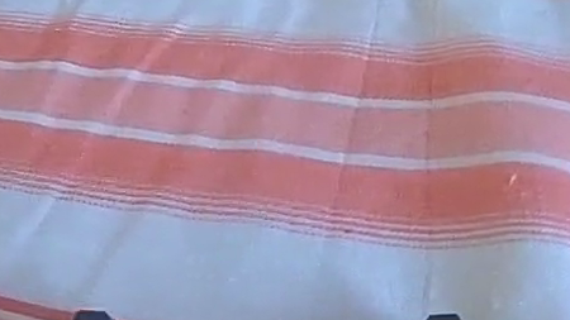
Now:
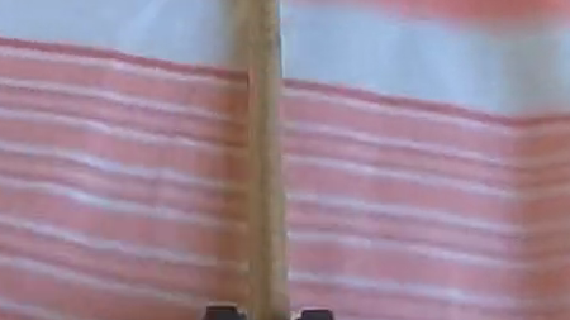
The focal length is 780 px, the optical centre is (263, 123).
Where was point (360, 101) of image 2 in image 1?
out of view
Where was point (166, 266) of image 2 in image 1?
out of view
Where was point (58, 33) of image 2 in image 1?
out of view
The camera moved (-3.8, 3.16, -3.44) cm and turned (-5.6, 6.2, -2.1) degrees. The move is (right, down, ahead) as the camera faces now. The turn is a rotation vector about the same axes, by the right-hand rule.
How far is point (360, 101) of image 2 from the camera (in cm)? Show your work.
In image 1: out of view, so can't triangulate
Depth ≈ 16.5 cm
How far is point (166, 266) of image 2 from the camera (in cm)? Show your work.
In image 1: out of view, so can't triangulate
Depth ≈ 13.8 cm
